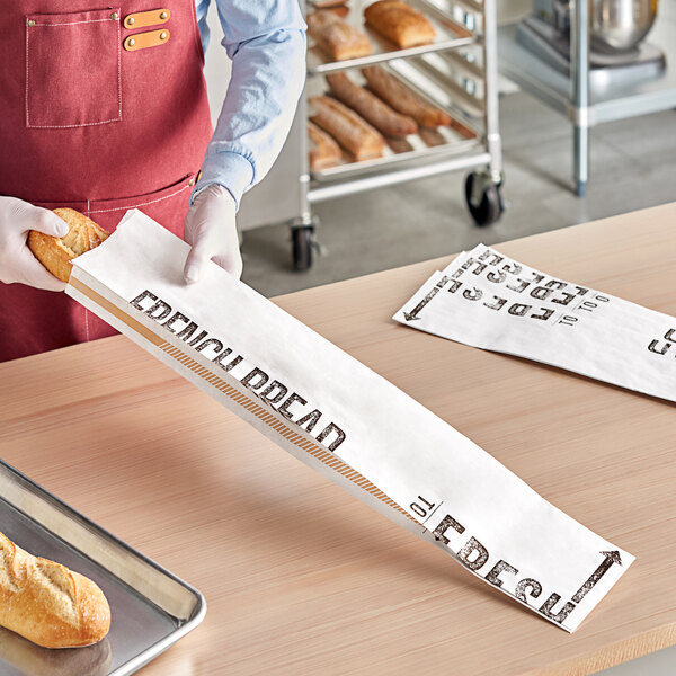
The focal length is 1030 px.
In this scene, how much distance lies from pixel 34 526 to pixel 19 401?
0.23 m

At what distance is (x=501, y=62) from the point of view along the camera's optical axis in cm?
402

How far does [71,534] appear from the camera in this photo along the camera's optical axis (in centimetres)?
99

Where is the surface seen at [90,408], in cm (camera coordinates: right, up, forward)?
(-29, -8, 119)

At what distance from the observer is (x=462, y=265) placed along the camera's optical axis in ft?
4.58

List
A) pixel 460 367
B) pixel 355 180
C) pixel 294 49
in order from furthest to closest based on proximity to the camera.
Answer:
pixel 355 180 > pixel 294 49 > pixel 460 367

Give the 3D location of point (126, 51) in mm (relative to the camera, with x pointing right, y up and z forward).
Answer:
(-304, 412, 1479)

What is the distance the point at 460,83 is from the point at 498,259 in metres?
2.27

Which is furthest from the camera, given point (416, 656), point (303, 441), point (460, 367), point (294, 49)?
point (294, 49)

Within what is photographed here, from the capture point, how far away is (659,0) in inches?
160

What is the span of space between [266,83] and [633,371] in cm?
68

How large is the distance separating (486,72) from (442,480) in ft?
7.98

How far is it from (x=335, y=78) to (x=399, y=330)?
2.30 metres

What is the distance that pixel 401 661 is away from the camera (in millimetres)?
857

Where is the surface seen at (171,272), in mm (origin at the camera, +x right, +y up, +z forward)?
(-182, 72, 1127)

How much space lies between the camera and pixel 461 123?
3.35 m

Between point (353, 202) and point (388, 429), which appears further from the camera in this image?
point (353, 202)

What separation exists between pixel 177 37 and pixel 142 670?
0.97 meters

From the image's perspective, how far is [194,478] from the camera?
3.56 ft

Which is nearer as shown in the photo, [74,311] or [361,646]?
[361,646]

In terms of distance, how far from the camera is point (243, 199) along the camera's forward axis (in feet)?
9.96

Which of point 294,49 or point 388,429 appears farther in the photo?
point 294,49

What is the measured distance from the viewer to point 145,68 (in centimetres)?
150
